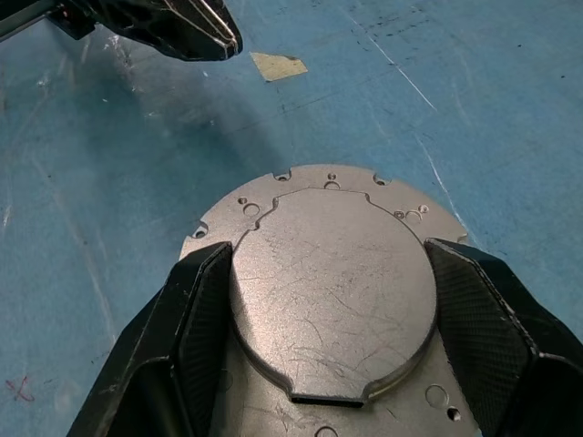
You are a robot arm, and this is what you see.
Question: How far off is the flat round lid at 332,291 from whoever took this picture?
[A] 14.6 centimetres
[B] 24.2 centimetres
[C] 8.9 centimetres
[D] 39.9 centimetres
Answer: [C]

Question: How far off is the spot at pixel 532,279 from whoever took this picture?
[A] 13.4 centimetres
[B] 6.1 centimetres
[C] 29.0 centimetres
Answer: [A]

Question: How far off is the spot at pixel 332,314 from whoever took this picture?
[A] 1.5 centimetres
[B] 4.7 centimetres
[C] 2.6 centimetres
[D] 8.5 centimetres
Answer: [D]

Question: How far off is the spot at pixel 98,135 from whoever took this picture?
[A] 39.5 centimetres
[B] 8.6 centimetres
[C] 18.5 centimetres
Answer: [C]

